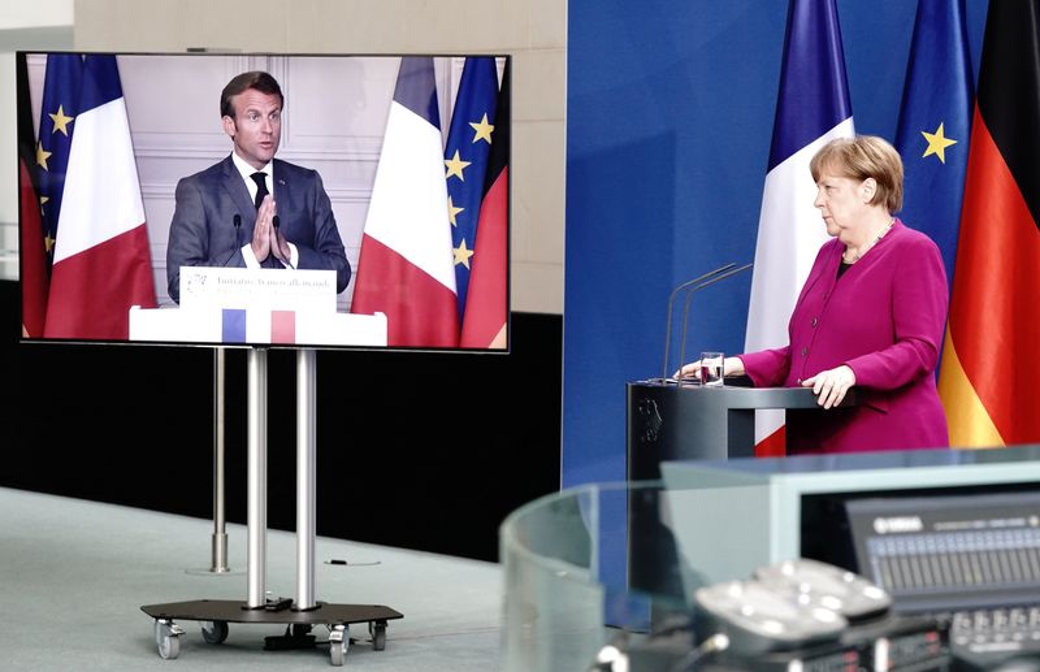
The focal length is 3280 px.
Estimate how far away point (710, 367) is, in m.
7.133
